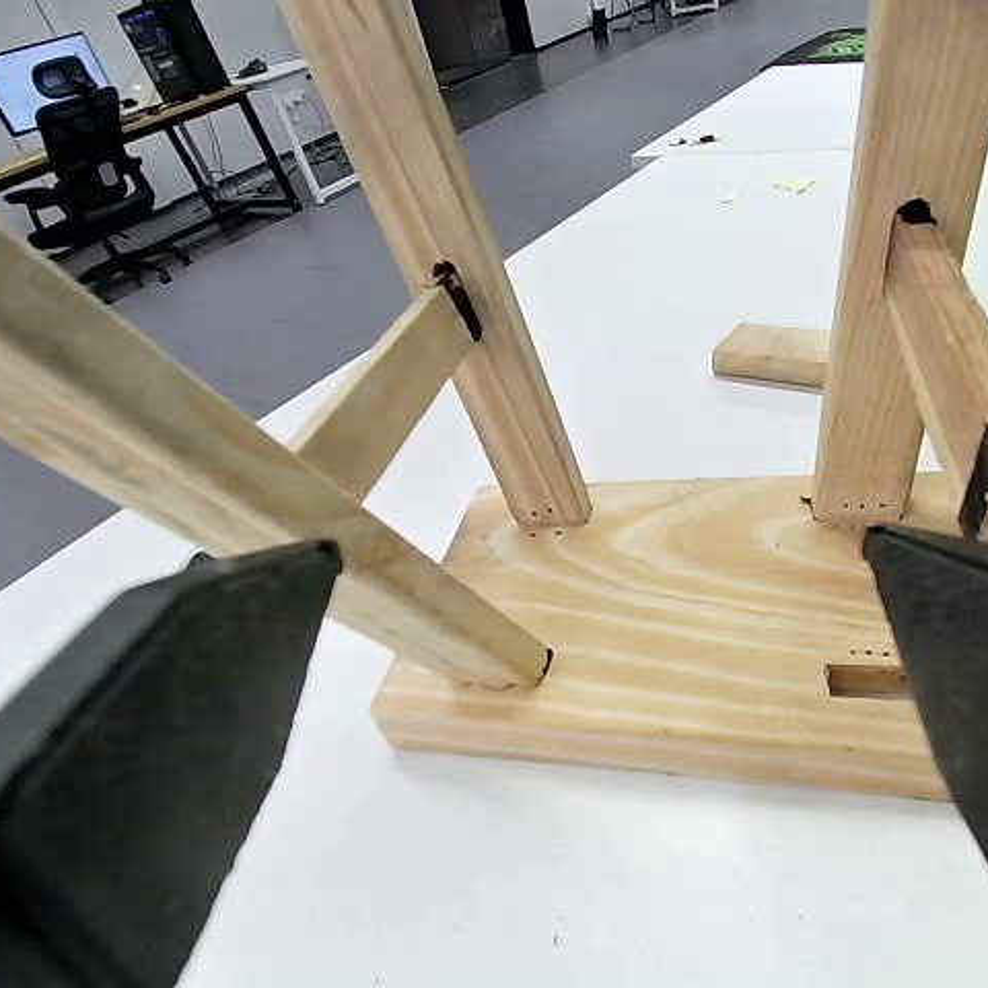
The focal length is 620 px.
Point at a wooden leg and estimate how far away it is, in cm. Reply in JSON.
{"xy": [363, 50], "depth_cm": 16.7}
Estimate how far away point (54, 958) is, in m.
0.047
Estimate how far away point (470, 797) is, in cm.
22.9
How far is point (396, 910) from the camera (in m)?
0.205
